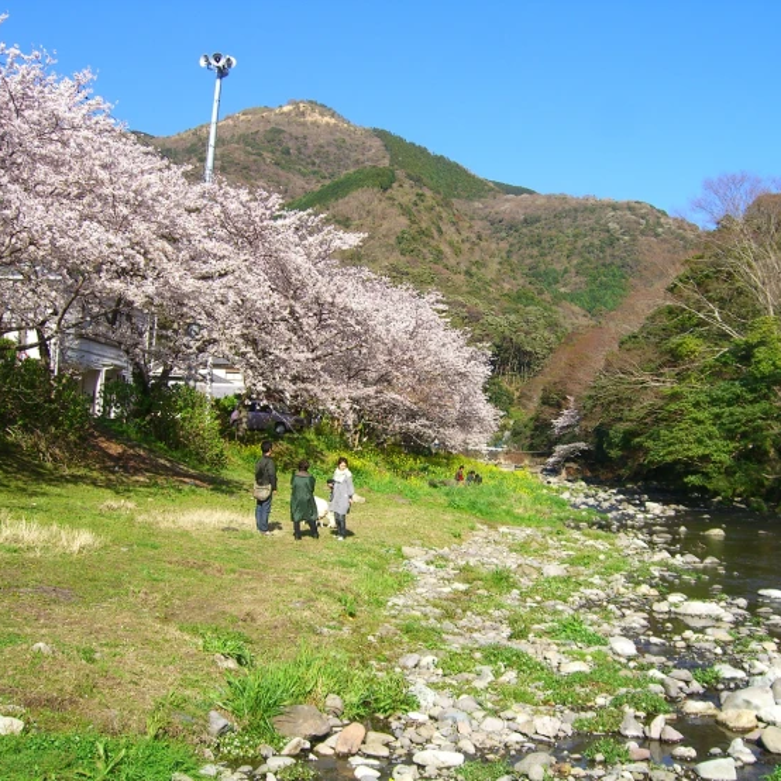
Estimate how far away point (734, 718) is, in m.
7.996
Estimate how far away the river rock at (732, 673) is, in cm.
957.0
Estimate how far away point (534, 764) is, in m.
6.684
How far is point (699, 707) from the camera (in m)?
8.344
